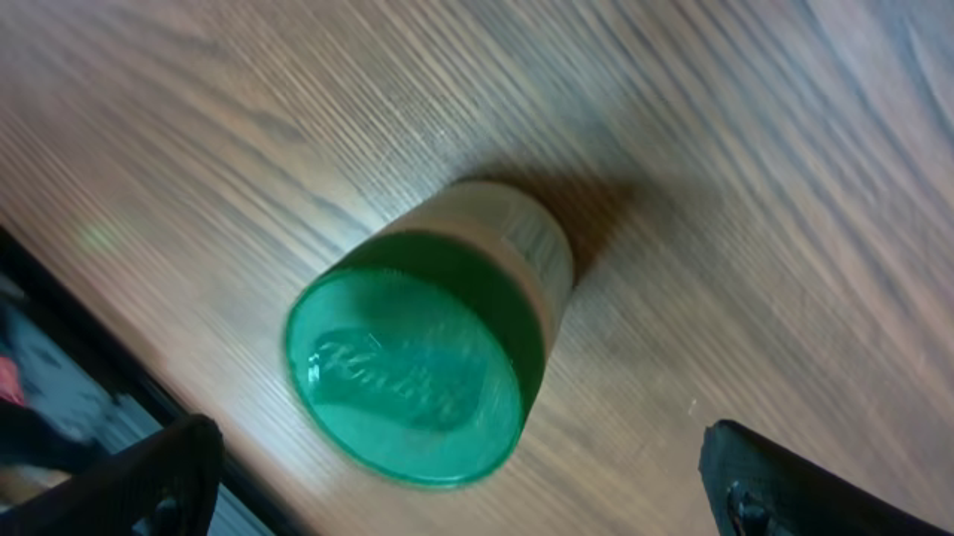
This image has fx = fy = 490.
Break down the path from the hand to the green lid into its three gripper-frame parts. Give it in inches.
Left: 1 inch / up: 0 inches / forward: 1 inch.
